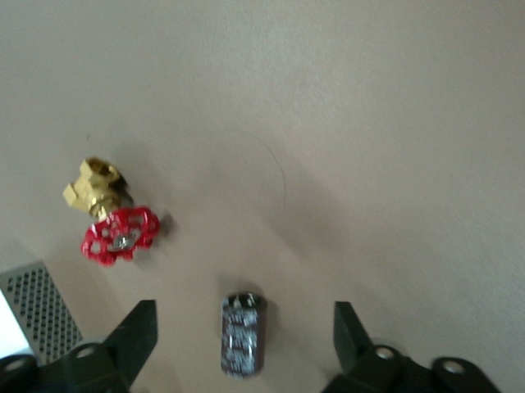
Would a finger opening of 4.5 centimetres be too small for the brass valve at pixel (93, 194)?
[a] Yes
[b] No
b
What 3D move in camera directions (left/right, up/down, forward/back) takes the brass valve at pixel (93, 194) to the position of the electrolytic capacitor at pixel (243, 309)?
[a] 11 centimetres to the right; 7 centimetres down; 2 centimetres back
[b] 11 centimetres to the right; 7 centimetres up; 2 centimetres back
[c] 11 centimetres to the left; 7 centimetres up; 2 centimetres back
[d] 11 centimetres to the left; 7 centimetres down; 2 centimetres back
a
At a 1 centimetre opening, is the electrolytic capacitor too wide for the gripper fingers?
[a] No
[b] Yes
b
